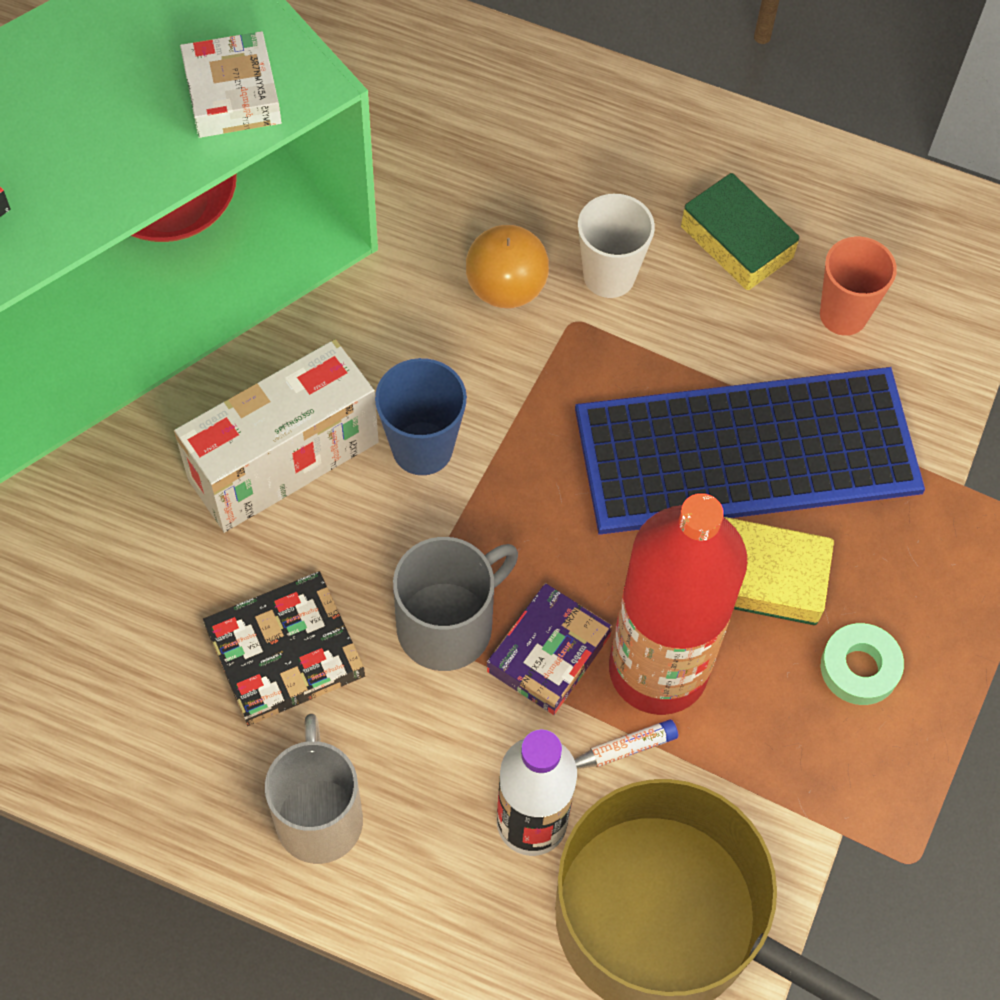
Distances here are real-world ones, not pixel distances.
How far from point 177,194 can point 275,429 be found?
21.6 centimetres

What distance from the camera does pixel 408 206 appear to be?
181.6cm

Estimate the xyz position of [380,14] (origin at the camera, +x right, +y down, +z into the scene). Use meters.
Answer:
(-0.124, -0.505, 1.921)

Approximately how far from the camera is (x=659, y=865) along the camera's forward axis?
5.012 feet

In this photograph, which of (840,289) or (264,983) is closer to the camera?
(840,289)

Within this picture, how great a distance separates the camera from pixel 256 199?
1.806m

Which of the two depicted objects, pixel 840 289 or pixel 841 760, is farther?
pixel 840 289

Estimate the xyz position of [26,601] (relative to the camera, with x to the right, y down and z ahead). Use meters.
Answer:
(-0.416, 0.089, 1.622)

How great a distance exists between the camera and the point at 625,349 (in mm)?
1749

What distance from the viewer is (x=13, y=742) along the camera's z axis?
1565mm

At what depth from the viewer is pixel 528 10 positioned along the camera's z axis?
3075mm

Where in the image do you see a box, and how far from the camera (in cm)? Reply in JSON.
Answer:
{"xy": [230, 84], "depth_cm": 153.9}

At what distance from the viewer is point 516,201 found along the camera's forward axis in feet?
5.975

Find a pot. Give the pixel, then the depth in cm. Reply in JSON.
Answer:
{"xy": [673, 898], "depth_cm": 151.6}

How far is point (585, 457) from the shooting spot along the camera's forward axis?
66.30 inches

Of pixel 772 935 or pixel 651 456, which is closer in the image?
pixel 772 935

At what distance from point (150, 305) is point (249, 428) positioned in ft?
0.760

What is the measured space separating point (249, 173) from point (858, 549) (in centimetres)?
69.6

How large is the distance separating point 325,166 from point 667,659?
0.608 metres
